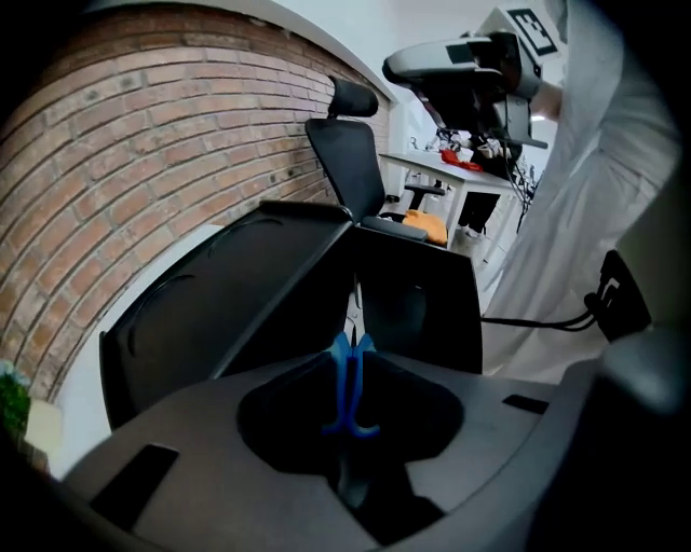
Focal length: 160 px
camera to pixel [235, 140] distance pls -> 0.384 m
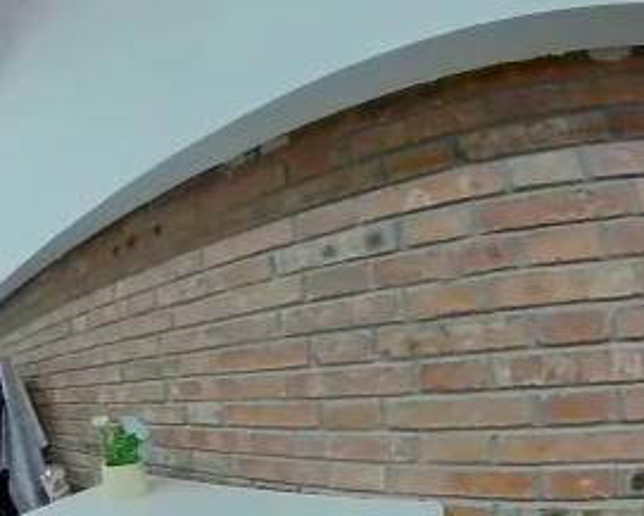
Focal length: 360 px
camera to pixel [224, 384] distance pls -> 0.739 m
